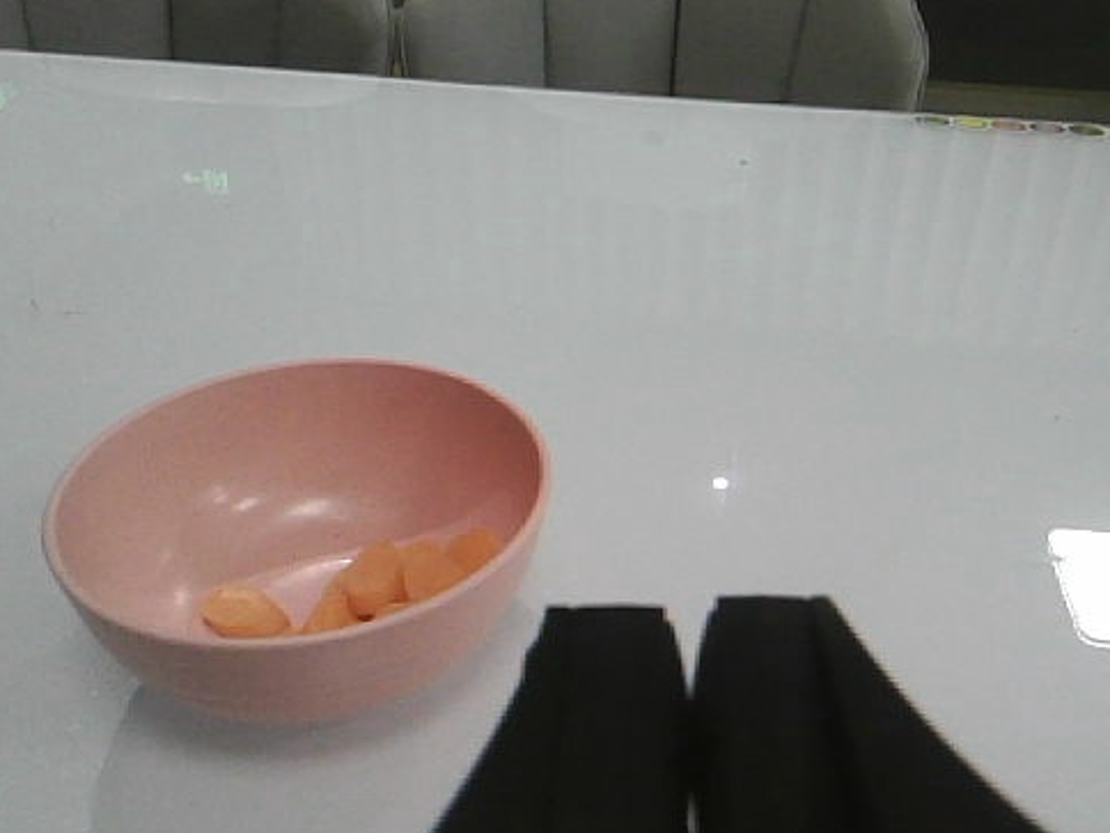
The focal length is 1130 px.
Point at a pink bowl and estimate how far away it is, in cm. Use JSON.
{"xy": [260, 476], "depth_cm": 37.0}
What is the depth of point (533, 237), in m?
0.622
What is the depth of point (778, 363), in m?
0.517
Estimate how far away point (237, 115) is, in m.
0.763
